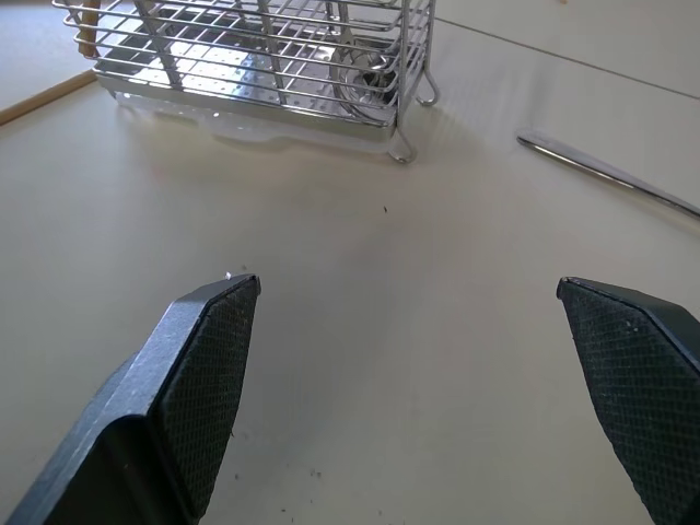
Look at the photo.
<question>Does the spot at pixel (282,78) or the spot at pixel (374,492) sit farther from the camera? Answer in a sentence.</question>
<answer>In terms of distance to the camera, between the spot at pixel (282,78) and the spot at pixel (374,492) the larger belongs to the spot at pixel (282,78).</answer>
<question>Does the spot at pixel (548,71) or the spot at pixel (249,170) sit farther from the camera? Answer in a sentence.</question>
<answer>In terms of distance to the camera, between the spot at pixel (548,71) and the spot at pixel (249,170) the larger belongs to the spot at pixel (548,71).</answer>
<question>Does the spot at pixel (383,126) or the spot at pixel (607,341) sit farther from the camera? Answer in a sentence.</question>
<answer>In terms of distance to the camera, between the spot at pixel (383,126) and the spot at pixel (607,341) the larger belongs to the spot at pixel (383,126).</answer>
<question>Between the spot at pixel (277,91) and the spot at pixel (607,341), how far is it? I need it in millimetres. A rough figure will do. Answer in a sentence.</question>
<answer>The distance separating the spot at pixel (607,341) and the spot at pixel (277,91) is roughly 220 millimeters.</answer>
